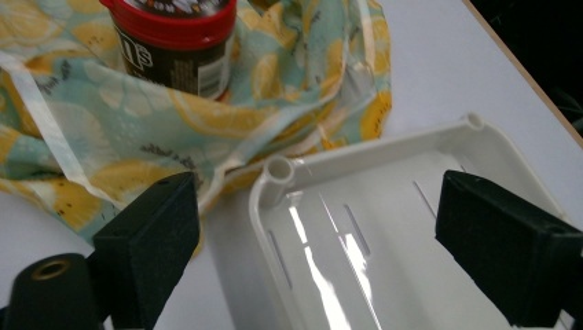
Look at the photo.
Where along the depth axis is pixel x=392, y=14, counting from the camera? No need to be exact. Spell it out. thirty-three centimetres
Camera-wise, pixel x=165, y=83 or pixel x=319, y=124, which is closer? pixel x=165, y=83
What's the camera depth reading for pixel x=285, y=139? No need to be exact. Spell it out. seventeen centimetres
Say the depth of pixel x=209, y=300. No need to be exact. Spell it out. sixteen centimetres
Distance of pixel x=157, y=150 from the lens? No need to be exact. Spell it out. fourteen centimetres
